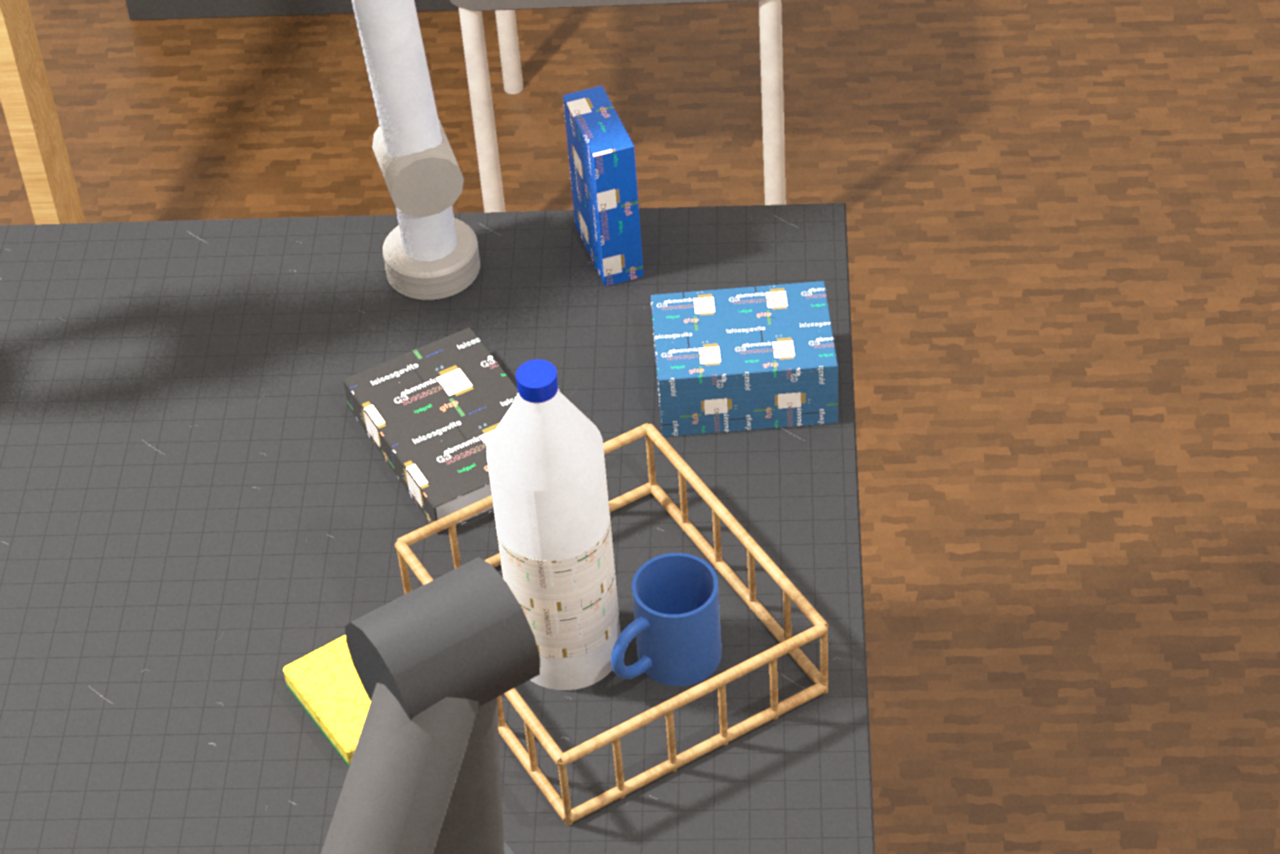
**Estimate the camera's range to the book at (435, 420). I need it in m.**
2.36 m

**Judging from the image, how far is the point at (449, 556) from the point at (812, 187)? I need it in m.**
1.64 m

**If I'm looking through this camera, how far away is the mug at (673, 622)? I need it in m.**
2.12 m

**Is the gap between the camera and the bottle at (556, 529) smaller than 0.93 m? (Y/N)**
N

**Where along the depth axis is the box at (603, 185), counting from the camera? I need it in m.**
2.43 m

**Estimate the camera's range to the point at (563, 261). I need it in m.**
2.54 m

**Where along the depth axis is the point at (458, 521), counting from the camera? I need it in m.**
2.21 m

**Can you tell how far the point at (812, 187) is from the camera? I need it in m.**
3.81 m

